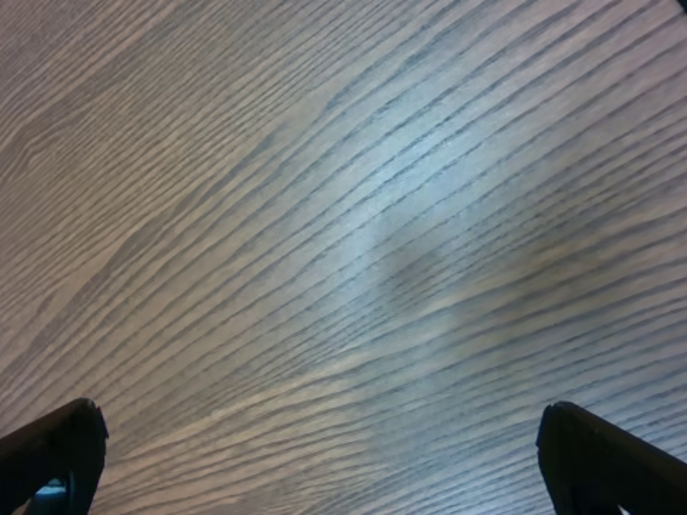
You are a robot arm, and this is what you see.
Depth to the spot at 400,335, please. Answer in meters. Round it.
0.24 meters
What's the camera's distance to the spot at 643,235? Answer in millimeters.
208 millimeters
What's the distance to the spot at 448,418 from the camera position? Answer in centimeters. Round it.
24 centimeters
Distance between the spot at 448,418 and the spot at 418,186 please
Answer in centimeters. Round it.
12 centimeters
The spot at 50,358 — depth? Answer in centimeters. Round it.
31 centimeters
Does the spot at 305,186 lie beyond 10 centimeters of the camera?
Yes
